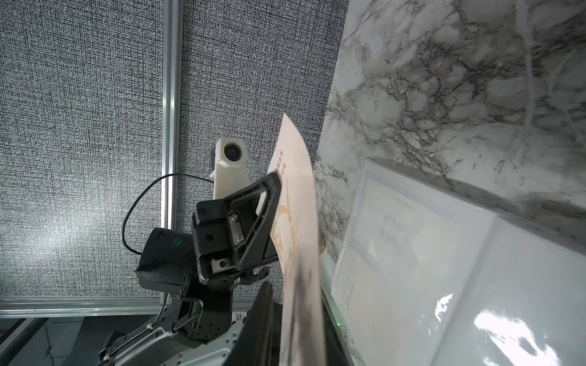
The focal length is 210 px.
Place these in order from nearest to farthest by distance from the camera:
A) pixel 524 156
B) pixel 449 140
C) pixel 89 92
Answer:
pixel 524 156
pixel 449 140
pixel 89 92

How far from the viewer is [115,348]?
12.53 inches

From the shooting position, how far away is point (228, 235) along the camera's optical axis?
19.8 cm

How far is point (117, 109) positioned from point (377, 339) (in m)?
0.68

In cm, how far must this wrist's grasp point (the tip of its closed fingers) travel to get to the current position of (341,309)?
32.1

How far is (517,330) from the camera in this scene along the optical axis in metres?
0.14

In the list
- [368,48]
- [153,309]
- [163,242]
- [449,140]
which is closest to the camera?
[449,140]

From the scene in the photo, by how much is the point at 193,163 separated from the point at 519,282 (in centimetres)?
61.6

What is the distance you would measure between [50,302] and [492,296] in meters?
1.01

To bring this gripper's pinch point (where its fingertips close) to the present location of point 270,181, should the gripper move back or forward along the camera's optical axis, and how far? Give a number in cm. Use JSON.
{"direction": "forward", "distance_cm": 7.3}

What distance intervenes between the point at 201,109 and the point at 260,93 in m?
0.16

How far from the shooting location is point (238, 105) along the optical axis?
0.56m

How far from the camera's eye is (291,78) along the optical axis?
0.55 meters

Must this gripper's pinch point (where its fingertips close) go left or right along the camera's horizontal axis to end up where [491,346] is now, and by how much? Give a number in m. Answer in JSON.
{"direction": "right", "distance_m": 0.152}

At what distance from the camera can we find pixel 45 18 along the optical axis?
0.43 m

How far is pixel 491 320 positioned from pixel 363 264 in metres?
0.16

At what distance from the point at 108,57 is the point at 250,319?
0.64 meters

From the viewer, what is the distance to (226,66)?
52.4cm

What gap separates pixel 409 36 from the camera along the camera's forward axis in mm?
292

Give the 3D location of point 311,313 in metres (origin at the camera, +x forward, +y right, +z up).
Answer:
(0.070, 0.009, -0.044)

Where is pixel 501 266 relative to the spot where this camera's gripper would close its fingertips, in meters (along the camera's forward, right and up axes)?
(0.056, 0.159, -0.011)

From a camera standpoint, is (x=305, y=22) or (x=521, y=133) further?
(x=305, y=22)

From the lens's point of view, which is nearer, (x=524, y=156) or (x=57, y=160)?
(x=524, y=156)

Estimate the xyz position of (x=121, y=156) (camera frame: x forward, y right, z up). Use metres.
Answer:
(0.533, -0.427, 0.051)

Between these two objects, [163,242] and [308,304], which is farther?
[163,242]

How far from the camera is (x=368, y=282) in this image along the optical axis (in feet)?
0.97

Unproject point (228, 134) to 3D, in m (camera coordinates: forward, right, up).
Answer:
(0.572, -0.159, 0.112)
